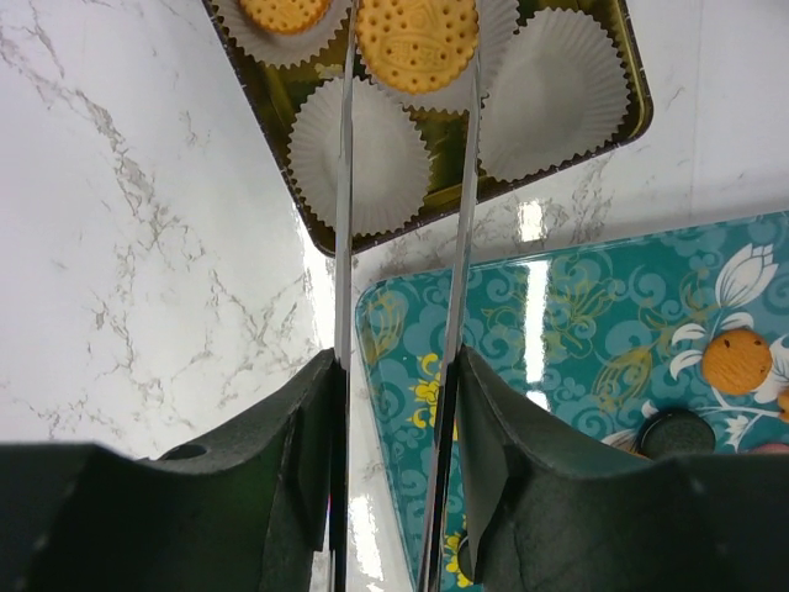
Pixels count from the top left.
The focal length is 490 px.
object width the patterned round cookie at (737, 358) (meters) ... 0.040
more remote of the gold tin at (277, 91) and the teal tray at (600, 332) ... teal tray
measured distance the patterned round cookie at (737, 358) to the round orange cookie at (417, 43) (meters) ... 0.268
